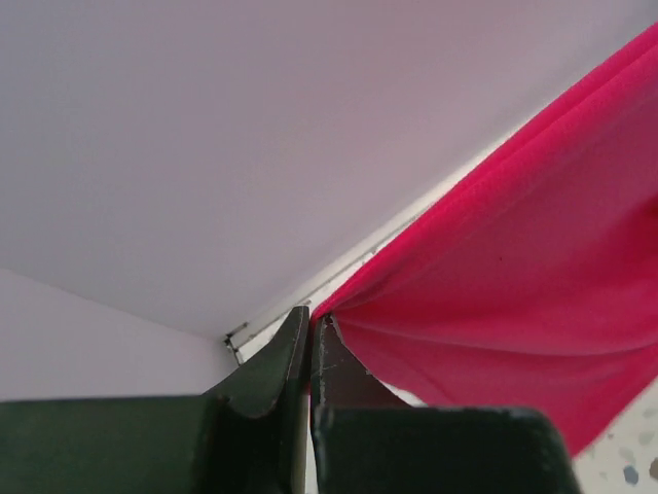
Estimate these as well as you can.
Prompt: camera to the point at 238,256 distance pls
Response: Its depth is about 53.5 cm.

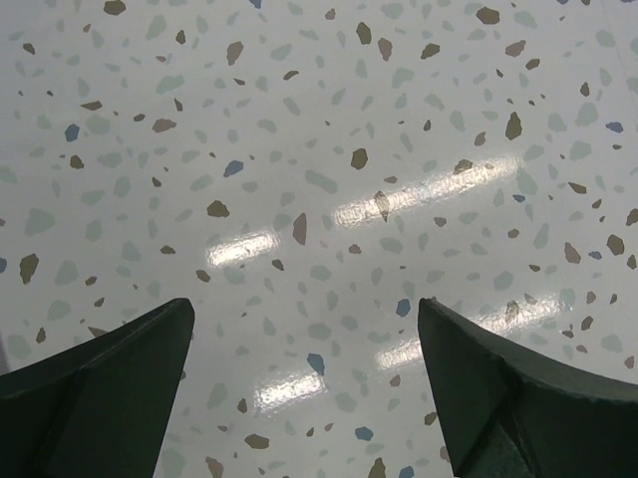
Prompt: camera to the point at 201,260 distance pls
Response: Its depth is about 33.6 cm.

